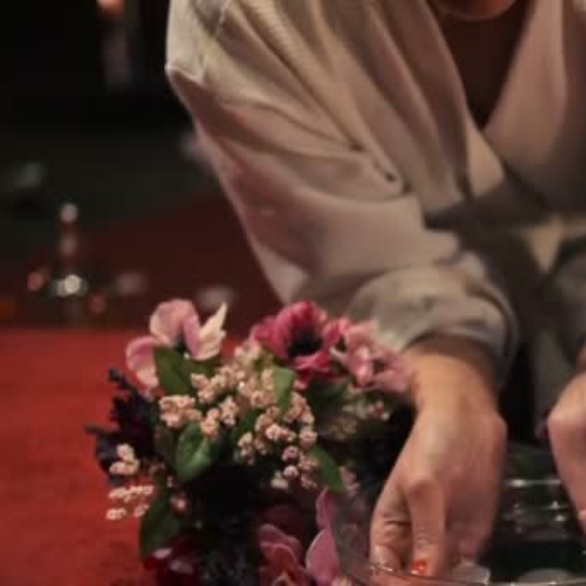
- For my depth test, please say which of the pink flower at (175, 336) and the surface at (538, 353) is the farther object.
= surface at (538, 353)
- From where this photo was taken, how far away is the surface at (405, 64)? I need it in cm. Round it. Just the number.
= 182
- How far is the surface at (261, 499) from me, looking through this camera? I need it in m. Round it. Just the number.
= 1.70
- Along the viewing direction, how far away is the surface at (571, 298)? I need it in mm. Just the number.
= 1946
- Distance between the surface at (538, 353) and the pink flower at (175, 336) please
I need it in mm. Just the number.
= 390
